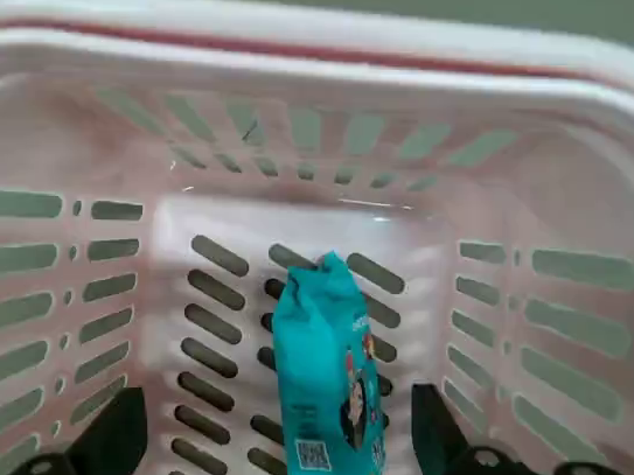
<question>Distance between end-effector fingertips and the teal packet?</question>
<answer>3.9 cm, roughly.</answer>
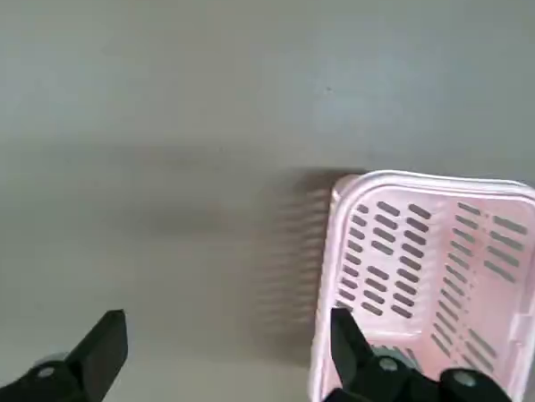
<question>Distance between end-effector fingertips and the pink basket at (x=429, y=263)?</question>
<answer>40.2 cm, roughly.</answer>
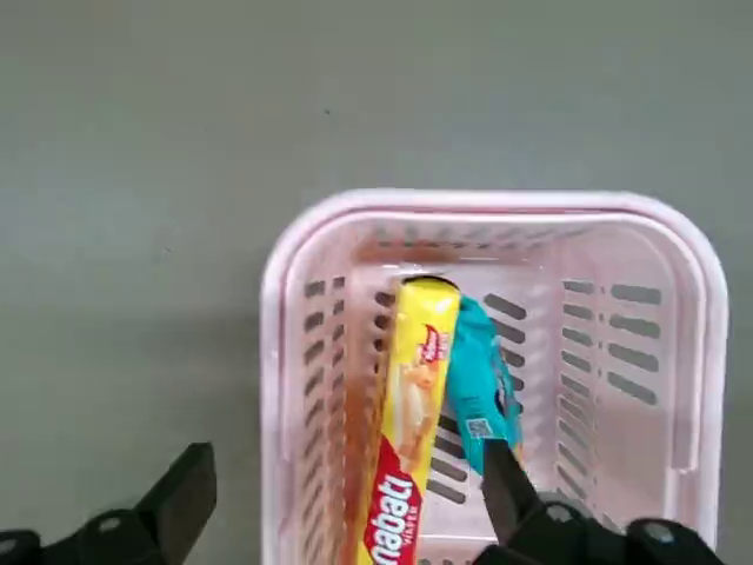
<question>Distance between end-effector fingertips and the yellow snack at (x=427, y=306)?</question>
<answer>11.1 cm, roughly.</answer>
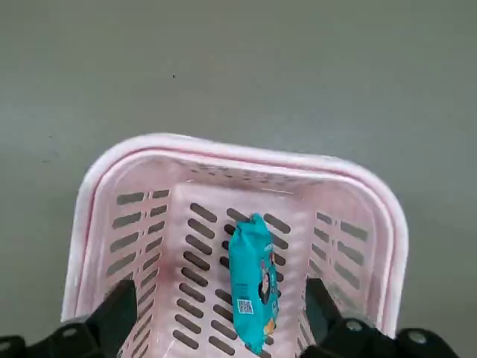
<question>Distance between end-effector fingertips and the pink basket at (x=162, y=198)?</question>
<answer>15.0 cm, roughly.</answer>
